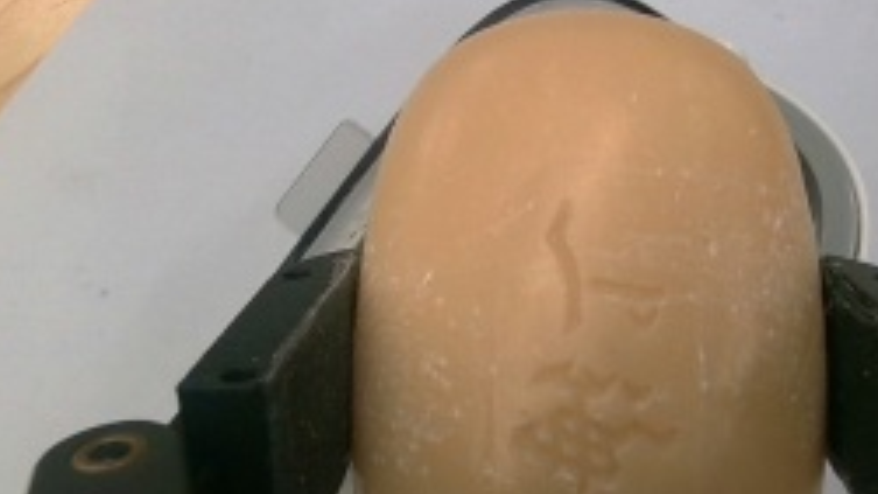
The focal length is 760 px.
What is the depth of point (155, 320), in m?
0.19
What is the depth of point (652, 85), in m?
0.09
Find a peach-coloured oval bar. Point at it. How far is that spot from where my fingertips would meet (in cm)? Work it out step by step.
Where the fingertips would meet: pixel (569, 293), depth ≈ 10.8 cm
Peach-coloured oval bar: pixel (589, 317), depth ≈ 8.3 cm
Ahead = object depth − fingertip depth = 8.3 − 10.8 = -2.5 cm
Right of the fingertips ≈ 0.1 cm
Down from the fingertips ≈ 0.4 cm
Total distance = √(ahead² + right² + down²) = √((-2.5)² + 0.1² + 0.4²) = 2.5 cm
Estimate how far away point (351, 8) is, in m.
0.20
